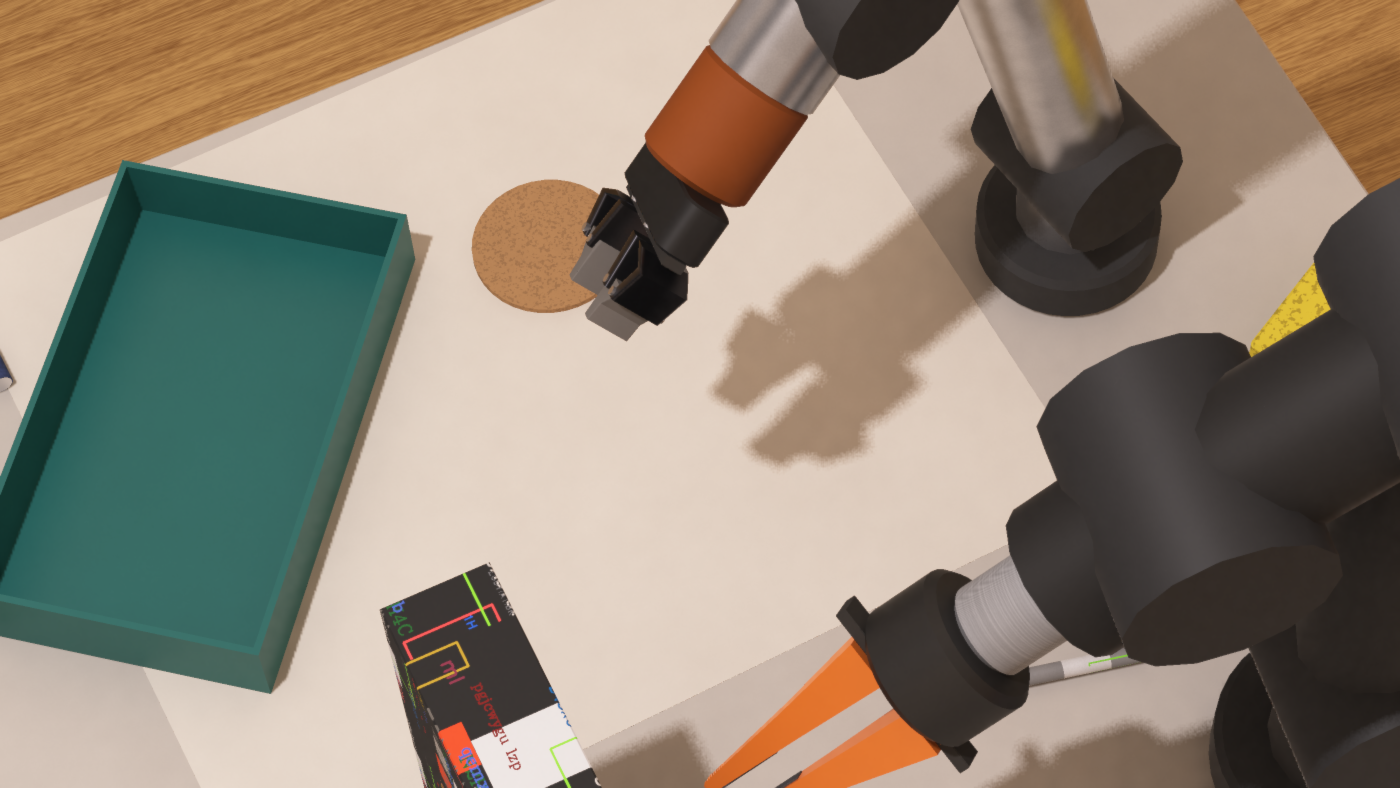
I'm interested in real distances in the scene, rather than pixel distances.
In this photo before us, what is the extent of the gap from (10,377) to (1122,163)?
62.5cm

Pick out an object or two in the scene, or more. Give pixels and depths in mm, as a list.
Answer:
- tray (196, 423): 1940 mm

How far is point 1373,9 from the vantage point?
10.463 ft

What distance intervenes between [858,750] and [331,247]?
0.55m

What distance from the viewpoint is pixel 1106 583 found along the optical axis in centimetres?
148.5

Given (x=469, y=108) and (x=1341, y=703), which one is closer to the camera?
(x=1341, y=703)

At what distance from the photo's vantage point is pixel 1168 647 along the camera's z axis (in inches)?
59.10

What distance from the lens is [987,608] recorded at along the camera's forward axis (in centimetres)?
153.6

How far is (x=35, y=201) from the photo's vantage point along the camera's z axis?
3.13m

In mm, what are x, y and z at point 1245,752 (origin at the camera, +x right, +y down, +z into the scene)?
(278, 183, 1789)

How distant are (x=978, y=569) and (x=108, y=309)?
512 mm

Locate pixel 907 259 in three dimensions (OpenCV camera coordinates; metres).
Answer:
(0.117, -0.076, 1.982)

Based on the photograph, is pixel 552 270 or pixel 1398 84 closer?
pixel 552 270

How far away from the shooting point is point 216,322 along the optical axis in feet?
6.47

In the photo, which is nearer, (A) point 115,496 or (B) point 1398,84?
(A) point 115,496

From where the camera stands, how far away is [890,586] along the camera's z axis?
188.0 centimetres

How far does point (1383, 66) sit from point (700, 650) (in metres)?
1.50

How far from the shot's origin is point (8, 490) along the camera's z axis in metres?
1.88
